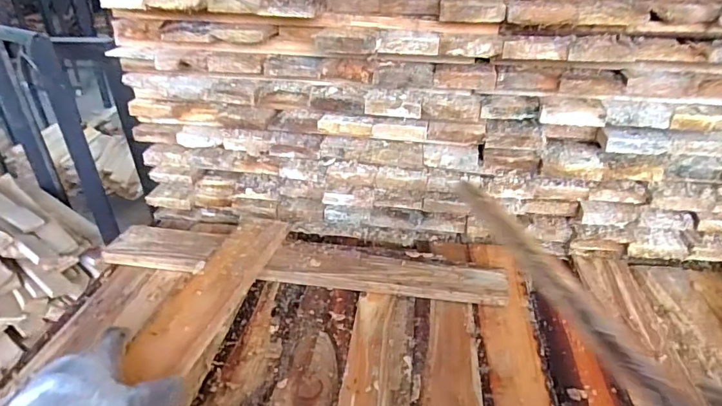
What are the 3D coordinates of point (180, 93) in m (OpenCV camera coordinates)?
(-0.246, -0.149, 0.644)

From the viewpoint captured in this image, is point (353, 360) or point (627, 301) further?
point (627, 301)

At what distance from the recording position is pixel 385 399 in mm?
474

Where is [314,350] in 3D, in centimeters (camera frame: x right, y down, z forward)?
(-5.2, 16.5, 52.8)

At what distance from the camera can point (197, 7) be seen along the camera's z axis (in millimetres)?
587

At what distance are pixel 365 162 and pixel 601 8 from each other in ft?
1.101

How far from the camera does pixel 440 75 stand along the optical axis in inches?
22.59

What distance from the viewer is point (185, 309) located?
1.759 feet

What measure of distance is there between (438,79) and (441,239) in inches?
10.07

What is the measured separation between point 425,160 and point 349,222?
0.521 feet

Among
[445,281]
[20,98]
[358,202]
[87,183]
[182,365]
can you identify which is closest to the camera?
[182,365]

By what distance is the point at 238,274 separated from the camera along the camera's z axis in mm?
588

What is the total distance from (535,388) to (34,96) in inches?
64.57

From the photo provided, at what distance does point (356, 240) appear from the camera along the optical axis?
0.718 meters

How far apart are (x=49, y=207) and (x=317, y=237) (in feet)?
3.209

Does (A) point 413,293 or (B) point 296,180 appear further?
(B) point 296,180

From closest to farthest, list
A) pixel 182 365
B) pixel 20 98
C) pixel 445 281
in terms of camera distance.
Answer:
pixel 182 365 < pixel 445 281 < pixel 20 98

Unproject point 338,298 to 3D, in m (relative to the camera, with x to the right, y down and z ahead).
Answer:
(-0.028, 0.122, 0.604)

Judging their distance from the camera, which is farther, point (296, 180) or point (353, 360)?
point (296, 180)

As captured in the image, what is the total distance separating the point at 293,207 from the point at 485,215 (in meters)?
0.328

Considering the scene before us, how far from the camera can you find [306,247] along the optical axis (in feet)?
2.193

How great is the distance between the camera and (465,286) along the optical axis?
586mm

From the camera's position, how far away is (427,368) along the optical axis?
0.506m
